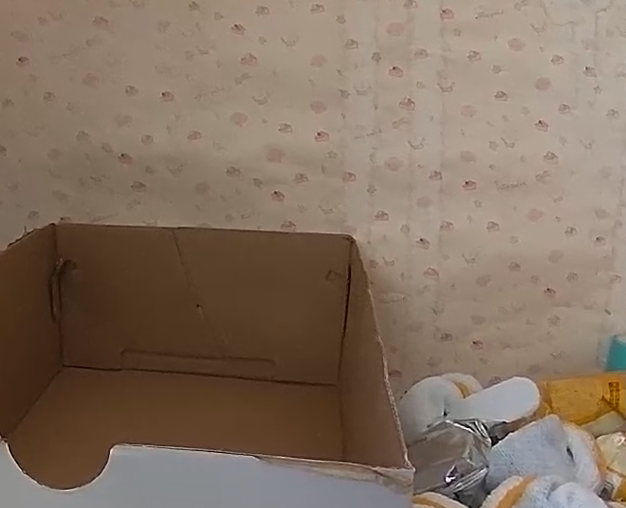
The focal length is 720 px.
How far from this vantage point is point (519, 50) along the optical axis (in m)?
0.47

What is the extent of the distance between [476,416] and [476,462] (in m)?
0.07

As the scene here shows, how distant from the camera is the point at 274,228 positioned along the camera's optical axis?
0.51 meters

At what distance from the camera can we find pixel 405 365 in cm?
53.5

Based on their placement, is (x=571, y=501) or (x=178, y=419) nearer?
(x=571, y=501)

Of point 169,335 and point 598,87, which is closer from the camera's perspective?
point 598,87

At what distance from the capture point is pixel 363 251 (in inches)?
20.08

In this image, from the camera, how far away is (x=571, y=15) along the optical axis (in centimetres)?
46.0

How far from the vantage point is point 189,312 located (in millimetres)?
517

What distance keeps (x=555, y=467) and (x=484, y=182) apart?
0.697 ft

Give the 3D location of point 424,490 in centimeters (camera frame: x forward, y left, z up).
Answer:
(34.5, -5.9, -11.6)

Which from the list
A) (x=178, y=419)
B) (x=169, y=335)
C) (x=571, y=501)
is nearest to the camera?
(x=571, y=501)

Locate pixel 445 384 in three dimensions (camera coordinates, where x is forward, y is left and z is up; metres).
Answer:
(0.440, -0.084, -0.078)

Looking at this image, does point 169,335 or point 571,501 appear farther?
point 169,335

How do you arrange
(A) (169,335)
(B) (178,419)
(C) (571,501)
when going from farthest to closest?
1. (A) (169,335)
2. (B) (178,419)
3. (C) (571,501)

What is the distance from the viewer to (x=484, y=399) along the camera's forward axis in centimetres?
42.3

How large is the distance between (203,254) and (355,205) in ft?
0.37

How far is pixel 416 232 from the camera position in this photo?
0.51 m

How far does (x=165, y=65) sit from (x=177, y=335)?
0.20 meters

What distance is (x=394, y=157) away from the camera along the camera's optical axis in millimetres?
492

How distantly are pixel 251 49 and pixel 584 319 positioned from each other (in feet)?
1.01

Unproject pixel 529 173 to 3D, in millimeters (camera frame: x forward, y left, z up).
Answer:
(490, -153, 60)

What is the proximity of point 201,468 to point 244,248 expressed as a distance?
12.11 inches
